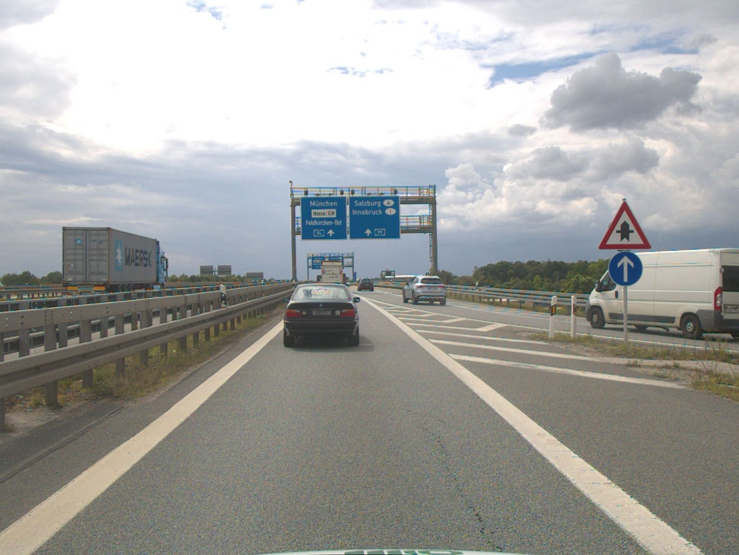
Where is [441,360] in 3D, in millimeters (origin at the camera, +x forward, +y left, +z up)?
(13954, -1344, -1468)

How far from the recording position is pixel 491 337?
1908 centimetres

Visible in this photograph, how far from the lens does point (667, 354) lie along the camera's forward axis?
15.2 metres

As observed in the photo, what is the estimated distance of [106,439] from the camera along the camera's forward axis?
7.24 meters

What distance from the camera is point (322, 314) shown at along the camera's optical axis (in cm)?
1501

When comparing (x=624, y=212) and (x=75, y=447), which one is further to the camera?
(x=624, y=212)

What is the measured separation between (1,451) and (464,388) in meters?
5.93

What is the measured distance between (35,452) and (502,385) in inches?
249

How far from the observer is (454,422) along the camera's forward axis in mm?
8094

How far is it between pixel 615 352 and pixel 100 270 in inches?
1157

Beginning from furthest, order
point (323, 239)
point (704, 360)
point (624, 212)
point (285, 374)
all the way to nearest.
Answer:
point (323, 239)
point (624, 212)
point (704, 360)
point (285, 374)

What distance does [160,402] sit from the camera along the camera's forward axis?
941 centimetres

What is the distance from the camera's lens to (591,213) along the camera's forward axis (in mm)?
16525

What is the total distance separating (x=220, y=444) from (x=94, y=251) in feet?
111

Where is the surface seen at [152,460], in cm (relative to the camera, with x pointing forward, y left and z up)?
(642, 187, -150)

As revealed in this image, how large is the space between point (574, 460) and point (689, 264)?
1642 cm

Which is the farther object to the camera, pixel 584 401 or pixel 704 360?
pixel 704 360

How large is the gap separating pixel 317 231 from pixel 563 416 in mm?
68332

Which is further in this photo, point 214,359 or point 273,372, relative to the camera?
point 214,359

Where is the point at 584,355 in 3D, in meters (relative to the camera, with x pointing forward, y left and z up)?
(14.72, -4.24, -1.46)

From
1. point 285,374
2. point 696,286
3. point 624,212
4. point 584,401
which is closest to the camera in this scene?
point 584,401

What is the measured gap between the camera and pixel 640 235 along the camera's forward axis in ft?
54.0

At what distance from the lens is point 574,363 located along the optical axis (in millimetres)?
13490
